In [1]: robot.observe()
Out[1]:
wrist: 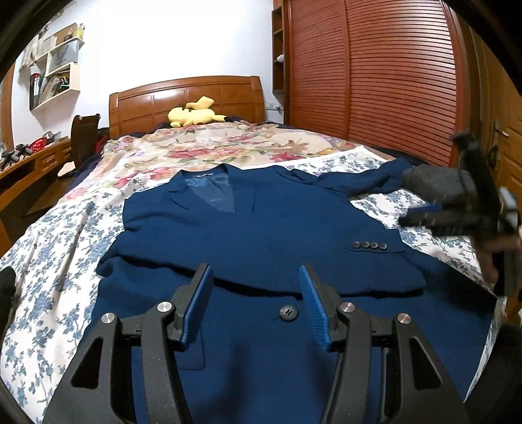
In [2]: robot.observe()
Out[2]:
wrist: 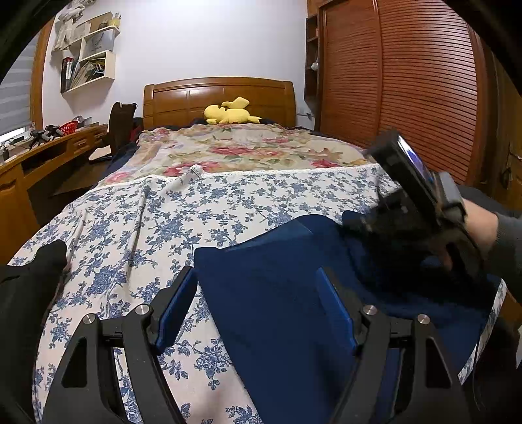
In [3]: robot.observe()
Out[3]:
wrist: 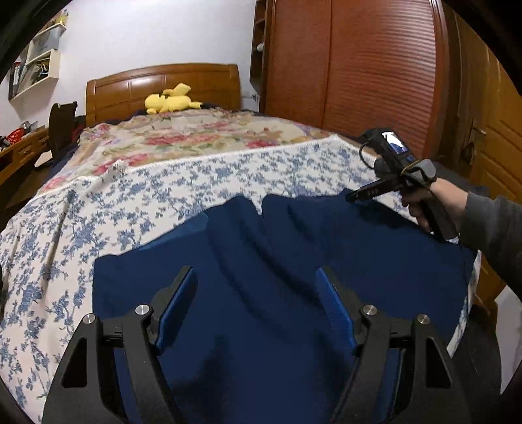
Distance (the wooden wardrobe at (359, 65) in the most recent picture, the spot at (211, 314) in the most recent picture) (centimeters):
118.6
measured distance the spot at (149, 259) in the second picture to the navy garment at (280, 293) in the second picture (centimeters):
21.0
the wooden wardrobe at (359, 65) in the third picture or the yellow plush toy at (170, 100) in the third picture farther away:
yellow plush toy
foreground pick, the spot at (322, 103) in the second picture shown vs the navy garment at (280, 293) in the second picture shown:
navy garment at (280, 293) in the second picture shown
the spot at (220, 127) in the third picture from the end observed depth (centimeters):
135.0
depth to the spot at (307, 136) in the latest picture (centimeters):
78.8
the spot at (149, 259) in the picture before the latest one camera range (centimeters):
28.4
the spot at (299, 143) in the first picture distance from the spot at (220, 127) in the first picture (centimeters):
73.0
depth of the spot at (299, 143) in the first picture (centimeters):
88.6
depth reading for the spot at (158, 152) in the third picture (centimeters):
64.7
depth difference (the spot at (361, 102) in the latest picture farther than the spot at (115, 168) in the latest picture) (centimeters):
35.3
